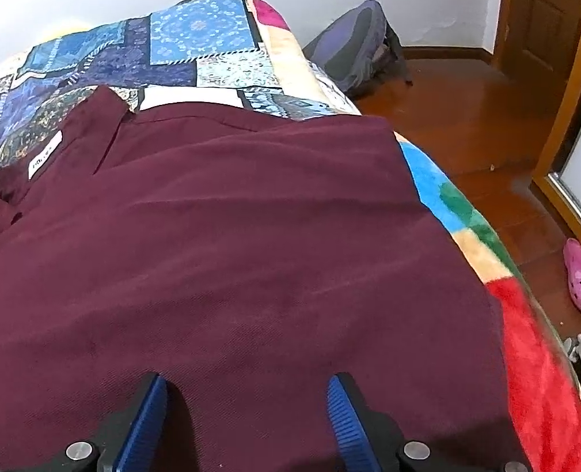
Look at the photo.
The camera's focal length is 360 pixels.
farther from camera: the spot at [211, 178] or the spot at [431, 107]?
Farther: the spot at [431, 107]
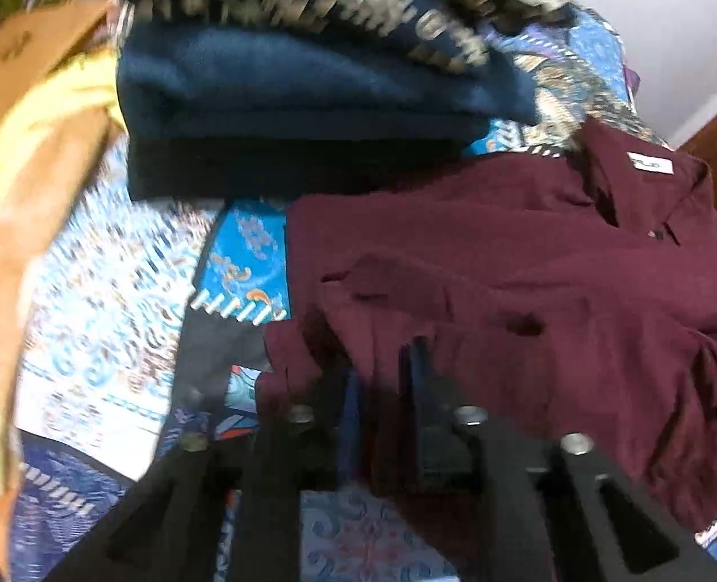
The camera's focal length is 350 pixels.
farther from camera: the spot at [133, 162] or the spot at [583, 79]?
Farther: the spot at [583, 79]
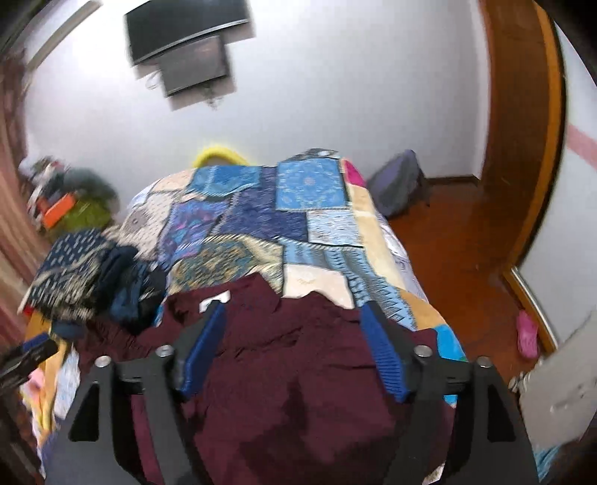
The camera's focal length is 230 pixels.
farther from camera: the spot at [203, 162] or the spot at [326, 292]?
Farther: the spot at [203, 162]
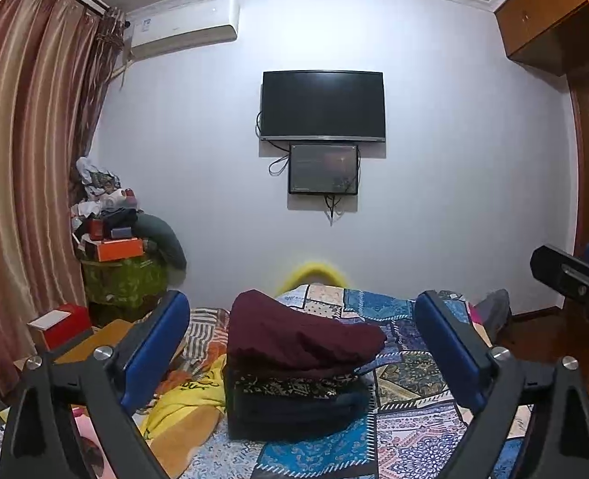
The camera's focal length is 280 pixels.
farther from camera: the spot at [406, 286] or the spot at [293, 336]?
Farther: the spot at [406, 286]
